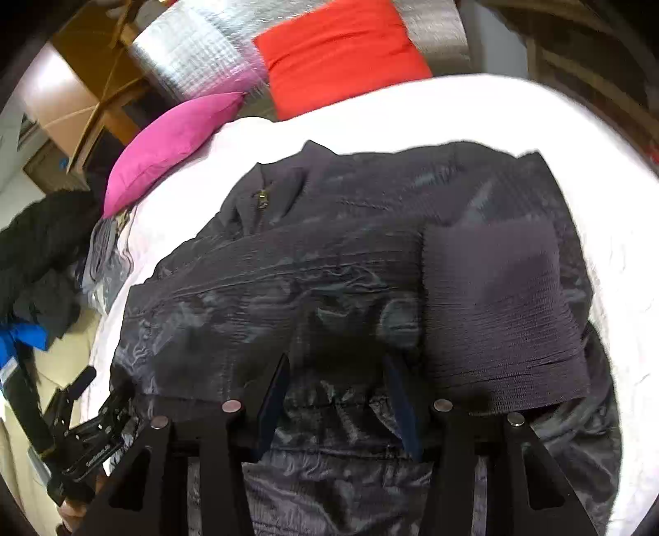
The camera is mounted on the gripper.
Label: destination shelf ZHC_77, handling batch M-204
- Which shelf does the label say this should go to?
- ZHC_77
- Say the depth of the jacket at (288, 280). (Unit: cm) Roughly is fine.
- Approx. 15 centimeters
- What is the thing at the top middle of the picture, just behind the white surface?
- a red pillow
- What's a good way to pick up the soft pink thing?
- Pinch it gently by one corner and lift it slowly.
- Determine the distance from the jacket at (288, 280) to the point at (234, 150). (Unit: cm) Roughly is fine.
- Approx. 40 centimeters
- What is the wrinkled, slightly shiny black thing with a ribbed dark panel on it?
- a black jacket
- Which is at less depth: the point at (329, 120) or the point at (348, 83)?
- The point at (329, 120)
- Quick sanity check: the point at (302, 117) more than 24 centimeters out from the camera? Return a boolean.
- True
